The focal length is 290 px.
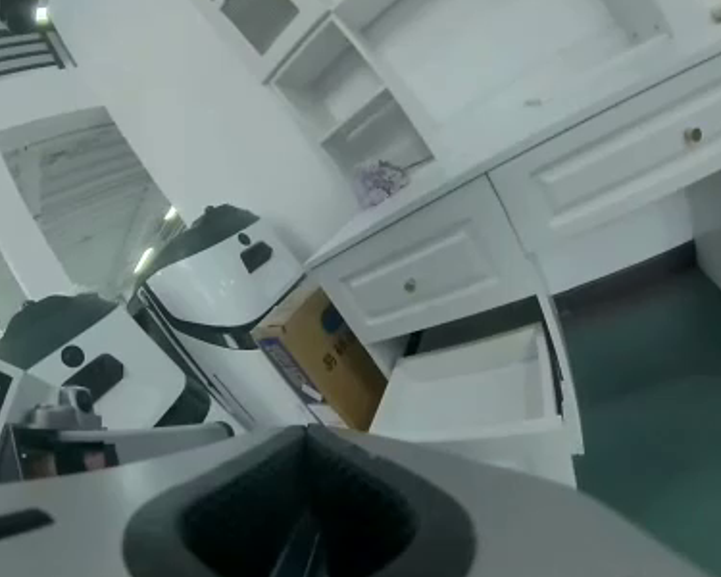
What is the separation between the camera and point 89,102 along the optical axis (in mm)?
1214

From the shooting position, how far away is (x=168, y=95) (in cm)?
112.8

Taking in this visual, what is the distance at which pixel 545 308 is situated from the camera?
1.584 feet

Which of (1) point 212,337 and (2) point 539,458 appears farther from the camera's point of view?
(1) point 212,337

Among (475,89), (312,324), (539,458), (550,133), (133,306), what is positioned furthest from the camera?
(133,306)

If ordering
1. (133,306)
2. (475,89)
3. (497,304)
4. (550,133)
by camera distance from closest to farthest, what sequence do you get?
1. (550,133)
2. (497,304)
3. (475,89)
4. (133,306)

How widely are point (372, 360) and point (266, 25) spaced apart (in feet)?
3.43

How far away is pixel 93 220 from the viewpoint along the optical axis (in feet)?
8.43

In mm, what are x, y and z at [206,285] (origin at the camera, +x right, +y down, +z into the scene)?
(-495, -9, 854)

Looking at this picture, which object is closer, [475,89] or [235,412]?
[475,89]

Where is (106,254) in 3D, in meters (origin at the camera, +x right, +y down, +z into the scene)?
(-3.952, -0.542, 3.501)

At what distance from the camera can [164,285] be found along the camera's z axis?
0.84 m

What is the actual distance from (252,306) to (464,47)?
3.499 feet

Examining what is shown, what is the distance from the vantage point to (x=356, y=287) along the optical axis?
59.6 cm

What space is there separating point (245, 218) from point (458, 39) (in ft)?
3.12

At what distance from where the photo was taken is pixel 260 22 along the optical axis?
65.2 centimetres

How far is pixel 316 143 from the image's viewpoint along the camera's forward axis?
2.678 ft

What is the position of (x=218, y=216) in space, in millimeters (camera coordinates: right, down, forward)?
(-501, -261, 936)

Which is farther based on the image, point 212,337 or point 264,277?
point 264,277

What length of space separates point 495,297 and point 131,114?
206.5 centimetres

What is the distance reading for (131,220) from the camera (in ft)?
10.96

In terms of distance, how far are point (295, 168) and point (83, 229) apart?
3400mm

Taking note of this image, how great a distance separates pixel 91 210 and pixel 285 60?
331.7 centimetres
